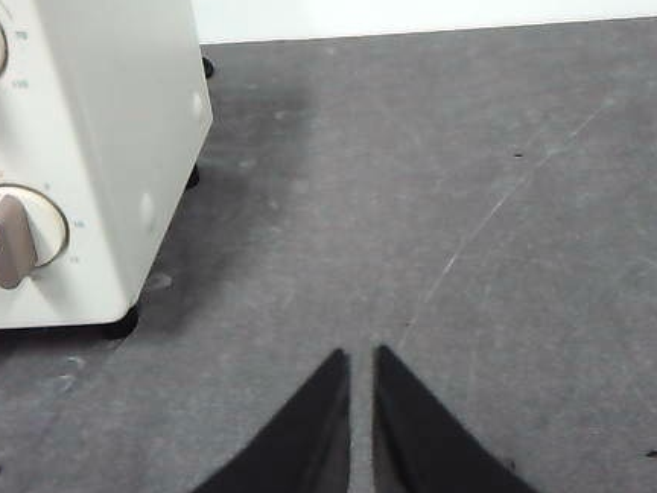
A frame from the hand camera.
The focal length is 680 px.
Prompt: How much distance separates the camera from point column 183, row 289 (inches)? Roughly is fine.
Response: approx. 14 in

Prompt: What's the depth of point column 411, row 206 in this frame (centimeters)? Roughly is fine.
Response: approx. 42 cm

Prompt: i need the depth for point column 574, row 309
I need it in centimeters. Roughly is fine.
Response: approx. 33 cm

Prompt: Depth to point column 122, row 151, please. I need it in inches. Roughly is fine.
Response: approx. 11 in

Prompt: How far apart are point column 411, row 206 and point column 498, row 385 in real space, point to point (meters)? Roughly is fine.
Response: approx. 0.15 m

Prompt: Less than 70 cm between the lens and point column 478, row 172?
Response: yes

